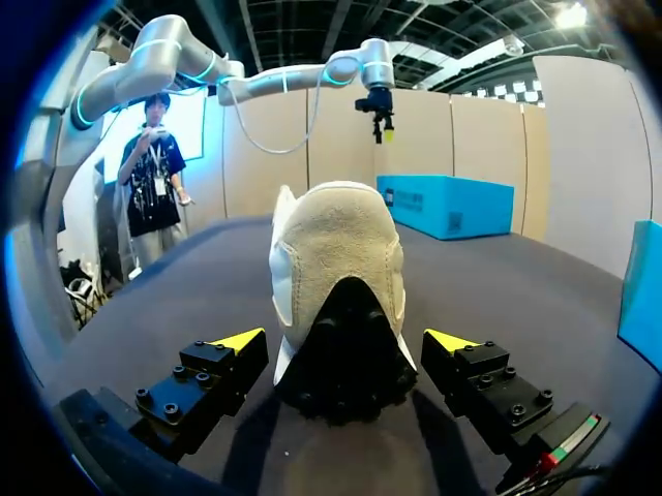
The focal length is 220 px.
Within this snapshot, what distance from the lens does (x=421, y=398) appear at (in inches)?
4.33

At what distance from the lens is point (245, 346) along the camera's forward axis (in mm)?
88

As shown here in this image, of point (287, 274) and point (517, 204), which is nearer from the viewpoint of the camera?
point (287, 274)

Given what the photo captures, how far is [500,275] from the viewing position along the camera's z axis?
267 millimetres

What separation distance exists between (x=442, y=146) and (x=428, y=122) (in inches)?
10.91

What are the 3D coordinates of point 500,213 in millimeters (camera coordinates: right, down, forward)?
(423, -112, 479)

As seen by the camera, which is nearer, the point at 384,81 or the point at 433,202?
the point at 433,202

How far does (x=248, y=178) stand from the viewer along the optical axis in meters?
1.743

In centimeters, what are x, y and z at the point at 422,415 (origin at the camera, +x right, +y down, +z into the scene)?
(4.6, 9.6, 9.7)

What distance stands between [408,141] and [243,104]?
159.5 cm

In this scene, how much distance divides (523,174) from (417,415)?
2414mm

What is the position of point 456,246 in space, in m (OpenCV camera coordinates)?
(0.227, -0.016, 0.403)

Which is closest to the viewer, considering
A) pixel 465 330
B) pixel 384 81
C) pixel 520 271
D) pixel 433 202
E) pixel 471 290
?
pixel 465 330

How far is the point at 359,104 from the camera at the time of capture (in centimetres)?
55.9

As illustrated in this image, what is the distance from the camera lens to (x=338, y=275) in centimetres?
8.6

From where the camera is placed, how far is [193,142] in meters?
1.287

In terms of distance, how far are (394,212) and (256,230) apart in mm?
405

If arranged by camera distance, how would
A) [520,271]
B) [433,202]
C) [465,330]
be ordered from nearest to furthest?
[465,330]
[520,271]
[433,202]

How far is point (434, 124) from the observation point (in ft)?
5.768

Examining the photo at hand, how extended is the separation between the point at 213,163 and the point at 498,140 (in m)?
2.749

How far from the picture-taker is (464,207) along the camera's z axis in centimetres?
43.5

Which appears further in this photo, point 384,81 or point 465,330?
point 384,81

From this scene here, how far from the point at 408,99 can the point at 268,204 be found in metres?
1.701
